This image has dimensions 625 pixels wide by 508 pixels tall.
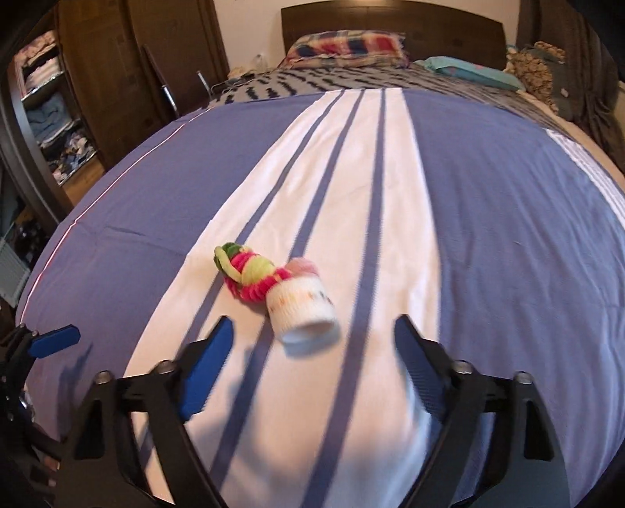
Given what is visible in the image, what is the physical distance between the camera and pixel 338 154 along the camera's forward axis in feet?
0.88

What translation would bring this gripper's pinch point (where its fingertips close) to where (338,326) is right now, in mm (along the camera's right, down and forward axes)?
(14, 3, 4)

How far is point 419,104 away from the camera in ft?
1.26

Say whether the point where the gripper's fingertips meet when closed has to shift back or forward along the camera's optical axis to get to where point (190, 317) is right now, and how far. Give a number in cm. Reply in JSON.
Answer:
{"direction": "forward", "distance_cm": 2.3}

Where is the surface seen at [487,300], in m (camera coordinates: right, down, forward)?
(0.113, 0.028, 0.123)

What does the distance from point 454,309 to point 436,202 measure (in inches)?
4.08

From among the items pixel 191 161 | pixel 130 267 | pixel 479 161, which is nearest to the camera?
pixel 130 267

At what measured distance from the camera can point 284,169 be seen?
0.871 ft

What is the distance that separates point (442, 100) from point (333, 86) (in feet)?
1.19

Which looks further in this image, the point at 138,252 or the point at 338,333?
the point at 138,252

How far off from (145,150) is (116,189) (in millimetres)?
185

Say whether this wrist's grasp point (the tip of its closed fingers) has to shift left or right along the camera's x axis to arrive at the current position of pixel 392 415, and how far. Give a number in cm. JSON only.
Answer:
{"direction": "right", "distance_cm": 3.9}

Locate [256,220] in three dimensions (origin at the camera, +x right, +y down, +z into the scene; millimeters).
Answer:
(-50, -33, 211)

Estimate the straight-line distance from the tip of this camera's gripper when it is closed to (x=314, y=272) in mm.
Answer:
28

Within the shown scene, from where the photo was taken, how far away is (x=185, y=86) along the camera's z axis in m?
1.08

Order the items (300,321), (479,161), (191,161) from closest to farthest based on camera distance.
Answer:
(300,321) < (479,161) < (191,161)

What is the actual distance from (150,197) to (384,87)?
654 millimetres

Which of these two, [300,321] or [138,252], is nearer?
[300,321]

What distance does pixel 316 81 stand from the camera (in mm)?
725

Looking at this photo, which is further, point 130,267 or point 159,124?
point 159,124

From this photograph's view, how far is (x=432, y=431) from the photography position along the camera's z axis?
0.09m

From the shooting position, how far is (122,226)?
10.06 inches

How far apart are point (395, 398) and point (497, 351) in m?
0.07

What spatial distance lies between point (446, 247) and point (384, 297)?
6.4 centimetres

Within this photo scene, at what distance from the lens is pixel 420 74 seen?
72.9 centimetres

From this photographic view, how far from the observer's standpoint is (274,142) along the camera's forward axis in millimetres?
325

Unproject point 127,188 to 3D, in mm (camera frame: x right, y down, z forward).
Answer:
(-346, -130, 341)
